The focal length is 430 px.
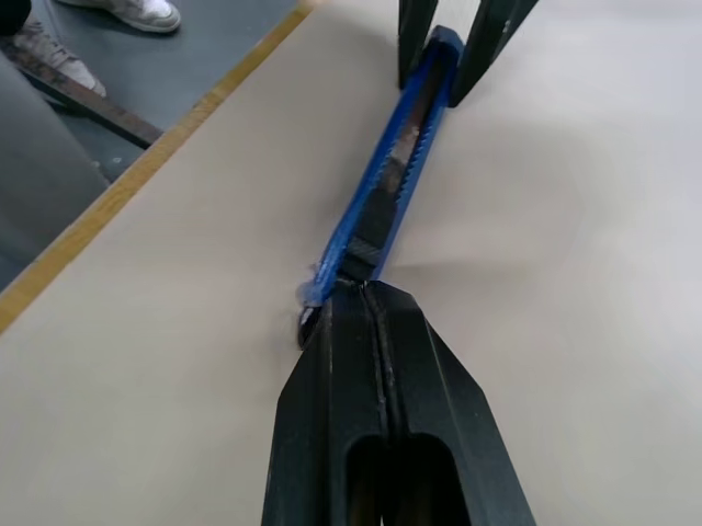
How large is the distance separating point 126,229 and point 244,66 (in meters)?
0.07

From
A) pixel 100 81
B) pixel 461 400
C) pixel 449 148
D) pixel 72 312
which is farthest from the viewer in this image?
pixel 100 81

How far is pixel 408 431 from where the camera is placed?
0.06 m

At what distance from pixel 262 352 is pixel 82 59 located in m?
1.07

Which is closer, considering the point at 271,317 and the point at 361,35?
the point at 271,317

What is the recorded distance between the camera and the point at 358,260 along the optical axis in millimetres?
105

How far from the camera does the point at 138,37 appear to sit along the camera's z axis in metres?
0.94

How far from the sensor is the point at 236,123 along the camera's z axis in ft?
0.44

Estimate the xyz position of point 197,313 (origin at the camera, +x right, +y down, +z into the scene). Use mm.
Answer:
(-36, 13, 107)

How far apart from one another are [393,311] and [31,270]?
0.09 meters

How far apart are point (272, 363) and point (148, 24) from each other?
1.08m

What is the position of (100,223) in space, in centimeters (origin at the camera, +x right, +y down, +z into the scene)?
(-6.2, -1.0, 11.0)

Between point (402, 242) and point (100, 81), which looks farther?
point (100, 81)

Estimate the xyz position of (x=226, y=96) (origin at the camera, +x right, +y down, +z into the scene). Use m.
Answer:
(-0.037, -0.052, 0.136)

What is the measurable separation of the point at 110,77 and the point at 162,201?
988mm

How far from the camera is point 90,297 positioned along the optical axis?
0.10m

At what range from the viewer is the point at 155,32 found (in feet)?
3.13

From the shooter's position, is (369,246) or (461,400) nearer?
(461,400)

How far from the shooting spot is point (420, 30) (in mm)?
128

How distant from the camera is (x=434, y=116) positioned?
13.4 centimetres

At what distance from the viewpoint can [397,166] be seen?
12.3cm

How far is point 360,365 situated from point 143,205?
81mm

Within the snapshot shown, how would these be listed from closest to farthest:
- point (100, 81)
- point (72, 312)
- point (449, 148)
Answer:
point (72, 312)
point (449, 148)
point (100, 81)
